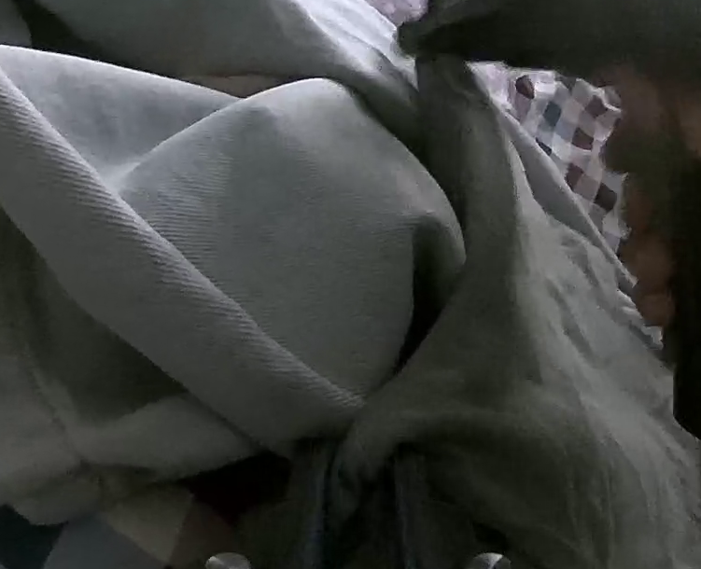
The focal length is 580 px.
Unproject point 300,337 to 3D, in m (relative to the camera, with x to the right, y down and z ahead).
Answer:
(-0.011, 0.011, 0.122)

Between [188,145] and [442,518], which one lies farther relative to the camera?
[188,145]

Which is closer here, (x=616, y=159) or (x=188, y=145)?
(x=188, y=145)

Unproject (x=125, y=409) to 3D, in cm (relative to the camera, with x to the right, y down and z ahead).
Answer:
(-4.8, 2.6, 11.4)

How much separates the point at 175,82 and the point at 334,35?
0.07m

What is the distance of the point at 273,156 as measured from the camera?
132 millimetres

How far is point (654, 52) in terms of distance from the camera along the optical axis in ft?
0.39

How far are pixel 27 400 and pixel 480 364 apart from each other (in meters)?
0.10

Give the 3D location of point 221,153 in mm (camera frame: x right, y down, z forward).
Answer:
(-30, -30, 129)

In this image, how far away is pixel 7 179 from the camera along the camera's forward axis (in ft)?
0.32

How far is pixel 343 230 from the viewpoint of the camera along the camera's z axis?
0.13 meters

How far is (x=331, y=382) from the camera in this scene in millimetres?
120

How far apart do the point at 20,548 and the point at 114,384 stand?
44 millimetres

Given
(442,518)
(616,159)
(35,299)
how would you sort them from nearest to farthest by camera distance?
(442,518)
(35,299)
(616,159)

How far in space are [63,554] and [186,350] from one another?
5.7 cm

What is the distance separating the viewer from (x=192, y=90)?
15.3cm

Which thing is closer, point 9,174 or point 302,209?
point 9,174

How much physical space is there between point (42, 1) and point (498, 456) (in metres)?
0.18

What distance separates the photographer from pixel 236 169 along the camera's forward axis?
0.13 m

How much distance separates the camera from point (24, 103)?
0.10 meters

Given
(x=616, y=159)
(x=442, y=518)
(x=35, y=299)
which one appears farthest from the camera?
(x=616, y=159)

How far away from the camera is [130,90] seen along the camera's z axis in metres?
0.14

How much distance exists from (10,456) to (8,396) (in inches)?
0.57
